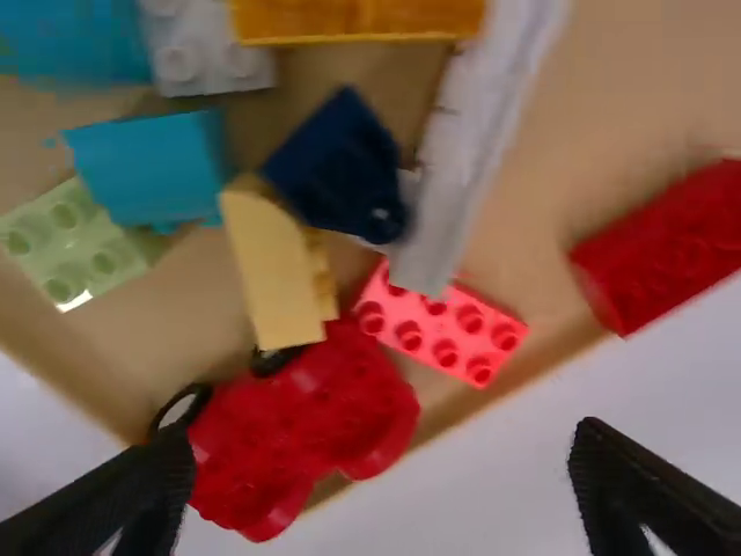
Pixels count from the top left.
One person says the coral-red brick at x=440, y=327 is left of the pale yellow block at x=273, y=269 in the camera view; another says right. Which word did the mistaken person use: right or left?
A. right
B. left

B

Suppose the coral-red brick at x=440, y=327 is rotated so it points at the pale yellow block at x=273, y=269. Does it then point left or right in the camera's view?
A. right
B. left

B

